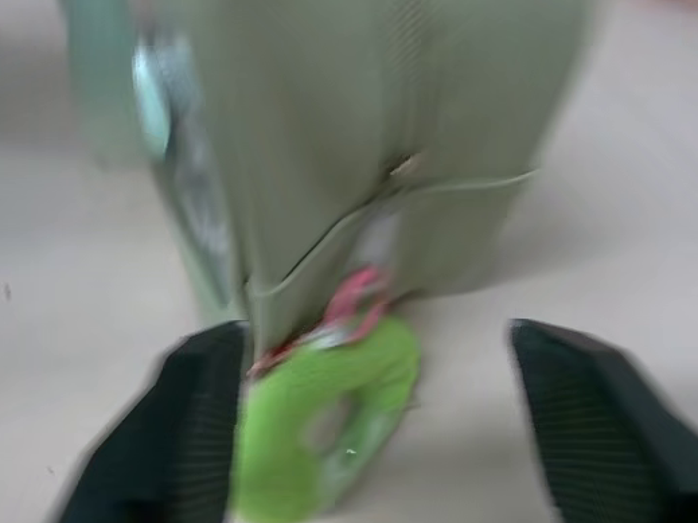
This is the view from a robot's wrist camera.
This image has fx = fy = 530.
d_depth(point (400, 355), point (413, 109)): 4.2 centimetres.
point (371, 188) camera depth: 11.8 centimetres.
point (414, 163) z distance from camera: 12.1 centimetres.
